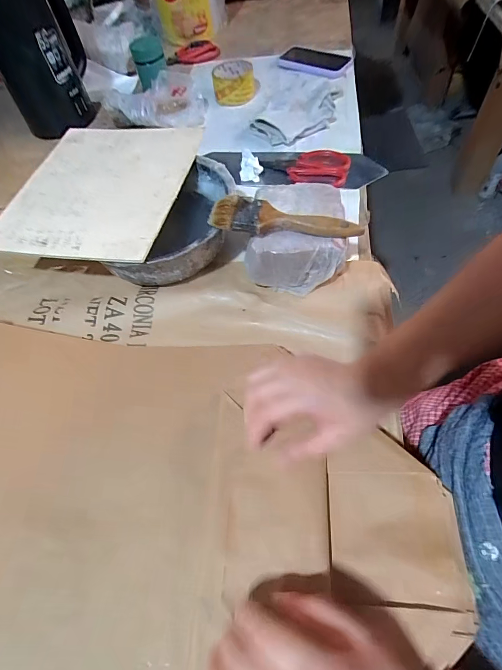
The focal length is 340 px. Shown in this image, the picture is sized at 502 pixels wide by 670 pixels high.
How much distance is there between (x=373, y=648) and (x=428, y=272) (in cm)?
132.8

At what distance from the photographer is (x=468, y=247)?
1.363m

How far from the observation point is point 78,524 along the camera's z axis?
0.911 ft

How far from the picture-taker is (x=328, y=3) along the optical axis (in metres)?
1.074

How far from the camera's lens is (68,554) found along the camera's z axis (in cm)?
26.5

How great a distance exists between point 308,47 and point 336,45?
0.068 meters

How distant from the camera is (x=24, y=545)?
263mm

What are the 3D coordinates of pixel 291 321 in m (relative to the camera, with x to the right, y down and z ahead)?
(0.049, -0.015, 0.428)

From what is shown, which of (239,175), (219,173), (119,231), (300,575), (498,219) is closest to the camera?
(300,575)

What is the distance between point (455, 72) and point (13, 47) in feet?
6.027

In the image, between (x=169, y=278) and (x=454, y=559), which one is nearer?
(x=454, y=559)

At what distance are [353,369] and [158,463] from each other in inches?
7.74

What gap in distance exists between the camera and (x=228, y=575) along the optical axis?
0.792 ft

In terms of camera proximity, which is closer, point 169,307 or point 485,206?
point 169,307

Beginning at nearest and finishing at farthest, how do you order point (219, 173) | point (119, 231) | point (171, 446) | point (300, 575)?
point (300, 575)
point (171, 446)
point (119, 231)
point (219, 173)

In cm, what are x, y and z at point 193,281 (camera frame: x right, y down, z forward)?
(-8.1, -7.3, 48.3)

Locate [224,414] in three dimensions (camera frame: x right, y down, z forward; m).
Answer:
(-0.027, 0.078, 0.324)

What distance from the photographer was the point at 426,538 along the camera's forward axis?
9.90 inches

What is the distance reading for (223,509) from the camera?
0.272 m

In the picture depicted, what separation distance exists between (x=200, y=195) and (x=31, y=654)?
54.4cm

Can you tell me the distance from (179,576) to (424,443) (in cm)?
29.5

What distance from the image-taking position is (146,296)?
46.5 centimetres

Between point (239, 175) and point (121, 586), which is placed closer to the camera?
point (121, 586)
